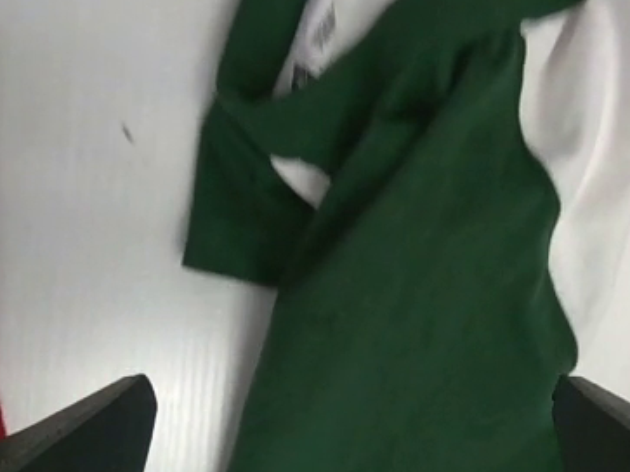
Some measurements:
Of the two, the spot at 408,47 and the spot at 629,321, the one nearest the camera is the spot at 408,47.
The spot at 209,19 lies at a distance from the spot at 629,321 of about 24.1 cm.
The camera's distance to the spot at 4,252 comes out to 25.2 cm.
